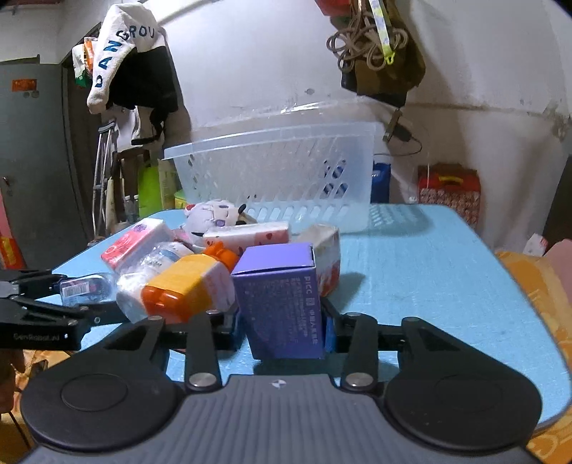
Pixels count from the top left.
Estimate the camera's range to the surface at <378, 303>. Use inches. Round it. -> 7 inches
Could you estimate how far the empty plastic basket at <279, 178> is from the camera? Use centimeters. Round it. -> 30 centimeters
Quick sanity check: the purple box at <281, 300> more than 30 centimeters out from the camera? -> No
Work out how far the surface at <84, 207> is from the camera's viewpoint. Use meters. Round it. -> 2.04 meters
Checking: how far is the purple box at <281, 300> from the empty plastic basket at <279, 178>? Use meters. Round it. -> 0.21 meters
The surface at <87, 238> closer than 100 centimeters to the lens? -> No
